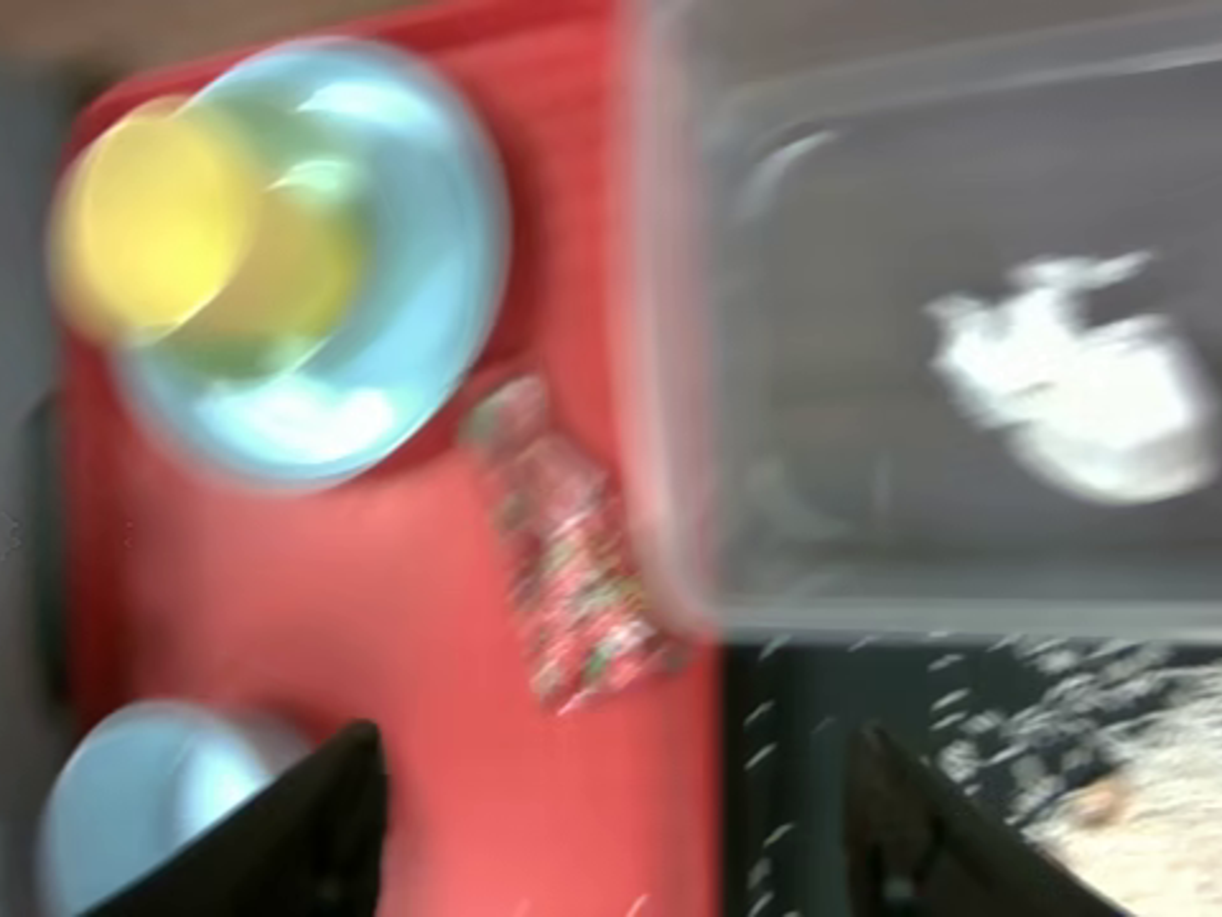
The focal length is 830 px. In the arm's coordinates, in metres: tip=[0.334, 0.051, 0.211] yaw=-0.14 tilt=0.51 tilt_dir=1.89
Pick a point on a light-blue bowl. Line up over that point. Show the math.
Light-blue bowl: pixel (296, 431)
Spot straight below the gripper: (730, 604)
Error right in the image ≈ -0.199 m
Error up in the image ≈ 0.053 m
Image right, in the arm's axes = (cos(yaw), sin(yaw)) = (cos(-0.14), sin(-0.14)) = (0.990, -0.140)
Image up, in the arm's axes = (-sin(yaw), cos(yaw)) = (0.140, 0.990)
Move = error right × image right + error up × image up = -0.199 × (0.990, -0.140) + 0.053 × (0.140, 0.990) = (-0.190, 0.080) m
Target = tip + move = (0.334, 0.051) + (-0.190, 0.080) = (0.144, 0.131) m
Distance to move = √((-0.190)² + 0.080²) = 0.206 m
Lined up before the move (within 0.02 m)? 0.206 ≥ 0.02, so no
